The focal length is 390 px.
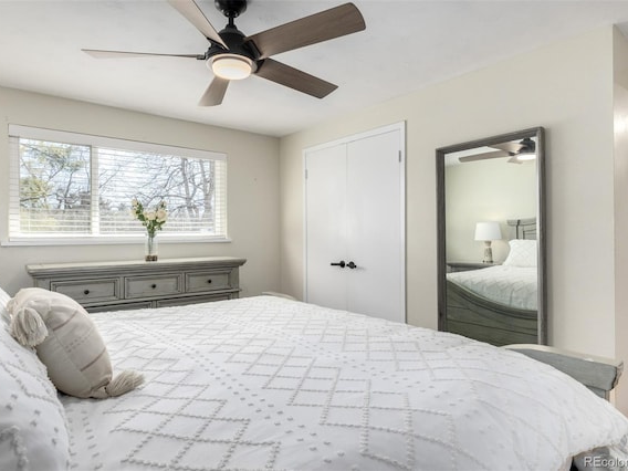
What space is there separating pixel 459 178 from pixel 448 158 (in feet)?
0.62

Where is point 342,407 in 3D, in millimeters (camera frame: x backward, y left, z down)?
(-973, -70, 429)

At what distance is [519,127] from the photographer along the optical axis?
2.61m

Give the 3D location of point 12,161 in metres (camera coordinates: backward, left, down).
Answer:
(-3.02, 2.40, -0.59)

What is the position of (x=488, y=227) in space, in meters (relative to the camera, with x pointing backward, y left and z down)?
(-2.75, -1.21, -0.06)

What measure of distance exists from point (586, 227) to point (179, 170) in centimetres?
344

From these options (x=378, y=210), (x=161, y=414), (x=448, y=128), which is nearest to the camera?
(x=161, y=414)

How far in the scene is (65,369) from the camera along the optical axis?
1.00m

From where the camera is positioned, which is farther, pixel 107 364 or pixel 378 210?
pixel 378 210

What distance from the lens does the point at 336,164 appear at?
3947 millimetres

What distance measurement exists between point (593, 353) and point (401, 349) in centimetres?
151

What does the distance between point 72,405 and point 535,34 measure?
289 cm

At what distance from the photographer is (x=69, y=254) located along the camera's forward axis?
10.7ft

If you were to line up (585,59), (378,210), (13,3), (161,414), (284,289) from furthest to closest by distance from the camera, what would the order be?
(284,289) > (378,210) > (585,59) > (13,3) > (161,414)

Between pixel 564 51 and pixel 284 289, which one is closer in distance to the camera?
pixel 564 51

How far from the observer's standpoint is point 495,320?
2.73 metres

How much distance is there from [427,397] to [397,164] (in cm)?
262

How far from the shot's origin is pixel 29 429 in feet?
1.97

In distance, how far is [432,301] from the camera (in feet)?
10.2

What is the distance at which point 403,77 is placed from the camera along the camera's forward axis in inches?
116

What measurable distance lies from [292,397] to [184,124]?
11.6 ft

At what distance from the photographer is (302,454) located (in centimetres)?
78
